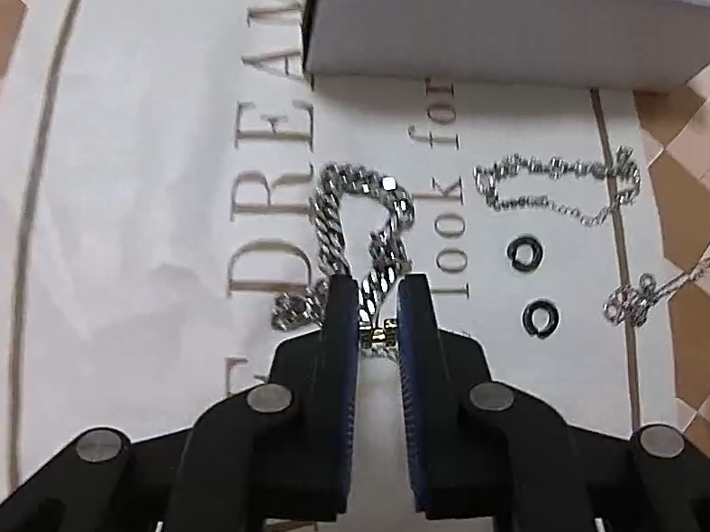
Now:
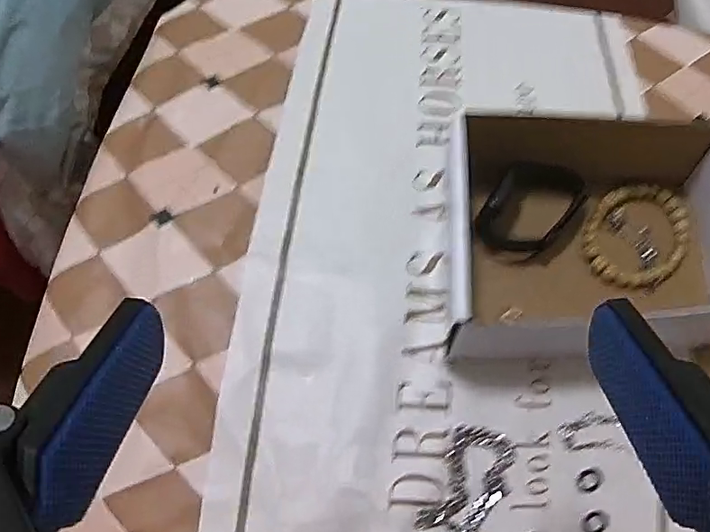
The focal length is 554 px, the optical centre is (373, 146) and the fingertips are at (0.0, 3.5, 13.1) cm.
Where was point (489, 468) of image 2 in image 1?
[377, 229]
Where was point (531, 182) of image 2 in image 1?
out of view
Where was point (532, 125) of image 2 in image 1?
out of view
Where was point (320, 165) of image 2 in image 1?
out of view
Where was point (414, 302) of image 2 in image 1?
out of view
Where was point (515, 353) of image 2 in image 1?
[404, 66]
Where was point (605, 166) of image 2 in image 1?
out of view
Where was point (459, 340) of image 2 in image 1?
out of view
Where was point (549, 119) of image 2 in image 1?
out of view
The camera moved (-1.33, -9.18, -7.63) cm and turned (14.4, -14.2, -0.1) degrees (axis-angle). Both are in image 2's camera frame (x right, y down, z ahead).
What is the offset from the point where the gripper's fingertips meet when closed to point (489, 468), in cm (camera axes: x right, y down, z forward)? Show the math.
Same point in image 1: (377, 229)
Lens distortion: too large to triangulate
Depth by eye ≈ 24.7 cm
Right of the camera ≈ 6.0 cm
Down from the camera ≈ 16.7 cm
From the fingertips = (right, down, depth) − fingertips = (6.0, 16.7, 24.7) − (0.0, 3.5, 13.1) = (6.0, 13.2, 11.6) cm
Between the fingers? no
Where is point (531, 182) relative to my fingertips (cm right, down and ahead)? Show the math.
Same point in image 1: out of view, so can't triangulate
Depth by eye ≈ 34.0 cm
Right of the camera ≈ 10.0 cm
Down from the camera ≈ 2.3 cm
From the fingertips = (right, down, depth) − fingertips = (10.0, 2.3, 34.0) − (0.0, 3.5, 13.1) = (10.0, -1.2, 20.9) cm
Between the fingers? no
